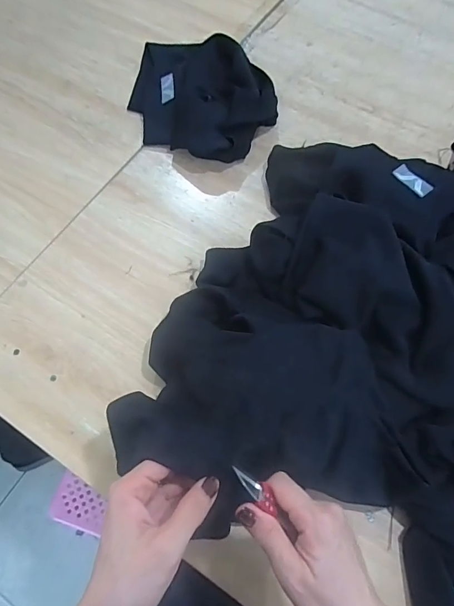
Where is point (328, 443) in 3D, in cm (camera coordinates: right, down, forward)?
(10.7, 14.7, 41.5)

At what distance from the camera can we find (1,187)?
0.63 meters

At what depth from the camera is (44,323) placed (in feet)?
1.80

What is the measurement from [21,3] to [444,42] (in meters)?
0.84

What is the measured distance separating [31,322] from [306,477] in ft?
1.35

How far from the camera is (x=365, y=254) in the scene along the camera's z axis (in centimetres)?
49.2

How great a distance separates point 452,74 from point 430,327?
0.55 metres

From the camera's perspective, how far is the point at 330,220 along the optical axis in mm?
500

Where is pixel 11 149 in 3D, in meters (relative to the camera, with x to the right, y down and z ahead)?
(-0.359, -0.256, 0.662)

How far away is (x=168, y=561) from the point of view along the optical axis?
0.817 ft

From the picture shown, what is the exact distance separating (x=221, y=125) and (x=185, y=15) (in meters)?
0.35

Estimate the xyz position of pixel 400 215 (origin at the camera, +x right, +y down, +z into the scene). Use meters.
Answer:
(0.225, -0.113, 0.512)

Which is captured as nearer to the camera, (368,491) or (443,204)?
(368,491)

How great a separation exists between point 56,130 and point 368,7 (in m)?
0.67

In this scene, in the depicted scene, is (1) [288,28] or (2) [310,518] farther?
(1) [288,28]

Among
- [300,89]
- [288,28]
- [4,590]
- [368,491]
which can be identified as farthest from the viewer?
[4,590]

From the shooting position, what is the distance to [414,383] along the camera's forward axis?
1.524 feet

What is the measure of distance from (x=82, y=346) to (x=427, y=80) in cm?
75.5

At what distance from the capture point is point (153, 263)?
583 millimetres

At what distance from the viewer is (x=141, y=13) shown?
79.1 centimetres

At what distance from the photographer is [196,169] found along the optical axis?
2.135ft

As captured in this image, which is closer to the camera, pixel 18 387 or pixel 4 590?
pixel 18 387

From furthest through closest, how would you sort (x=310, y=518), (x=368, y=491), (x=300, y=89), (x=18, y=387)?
1. (x=300, y=89)
2. (x=18, y=387)
3. (x=368, y=491)
4. (x=310, y=518)
